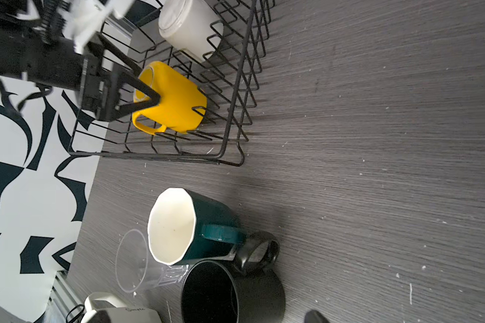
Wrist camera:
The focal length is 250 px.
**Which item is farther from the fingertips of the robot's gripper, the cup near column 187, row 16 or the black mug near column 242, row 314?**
cup

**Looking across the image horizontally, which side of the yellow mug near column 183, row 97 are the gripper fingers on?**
right

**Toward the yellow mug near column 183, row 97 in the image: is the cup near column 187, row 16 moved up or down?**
down

